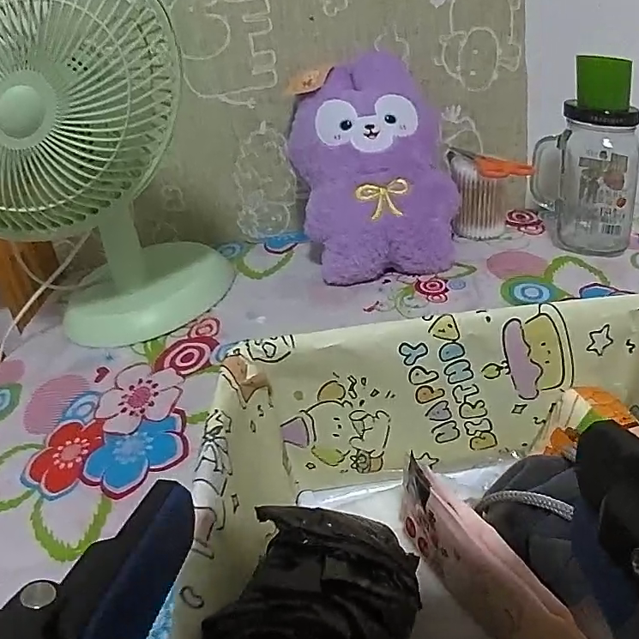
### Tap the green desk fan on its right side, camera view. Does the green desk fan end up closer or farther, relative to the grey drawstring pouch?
Farther

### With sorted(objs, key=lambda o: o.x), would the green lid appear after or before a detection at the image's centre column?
After

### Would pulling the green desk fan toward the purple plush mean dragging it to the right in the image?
Yes

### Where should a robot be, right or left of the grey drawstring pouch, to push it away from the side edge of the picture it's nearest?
Right

